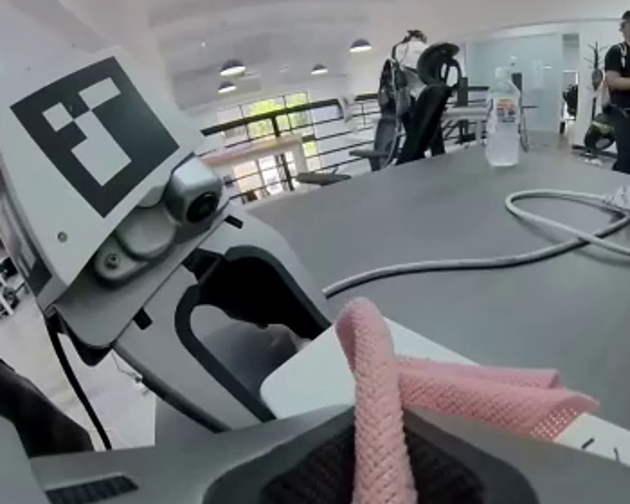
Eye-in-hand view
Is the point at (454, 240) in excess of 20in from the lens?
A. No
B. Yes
A
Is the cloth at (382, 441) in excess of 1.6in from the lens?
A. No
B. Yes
B
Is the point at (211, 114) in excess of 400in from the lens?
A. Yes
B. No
B
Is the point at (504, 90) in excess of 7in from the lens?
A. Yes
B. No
A
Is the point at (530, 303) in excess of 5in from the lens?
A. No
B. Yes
B
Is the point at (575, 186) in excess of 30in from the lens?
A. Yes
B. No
B
